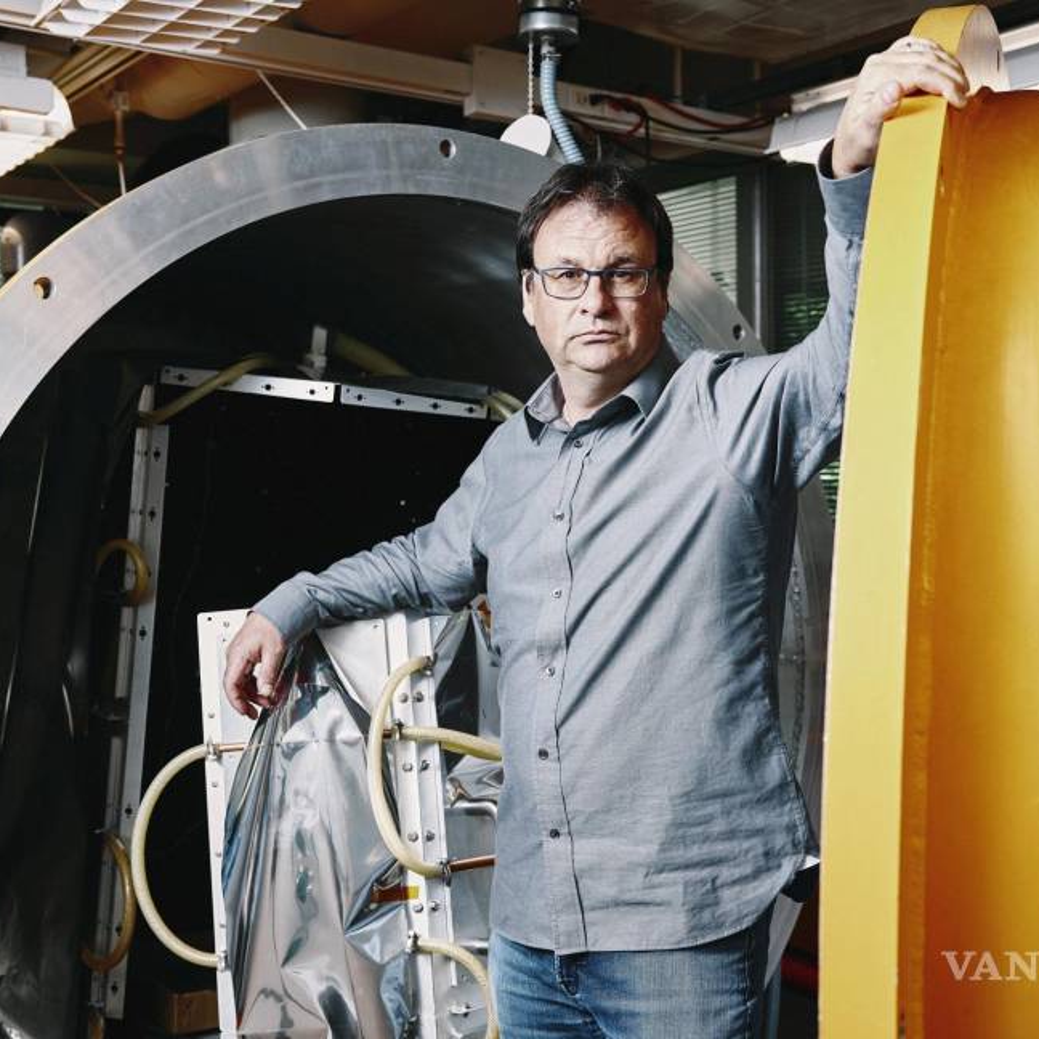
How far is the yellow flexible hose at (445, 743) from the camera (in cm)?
243.9
